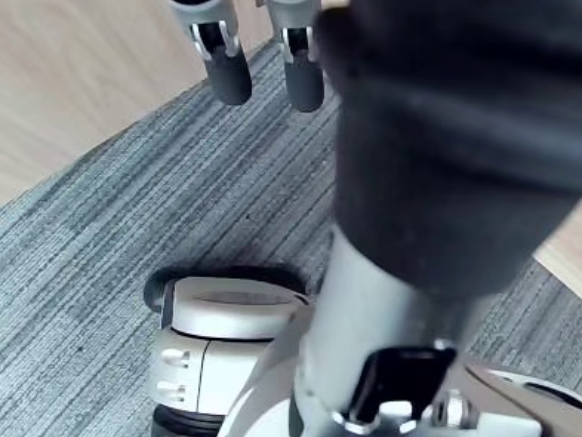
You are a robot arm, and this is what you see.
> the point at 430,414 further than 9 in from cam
no
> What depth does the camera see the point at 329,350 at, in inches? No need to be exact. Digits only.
3
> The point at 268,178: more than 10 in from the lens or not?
yes
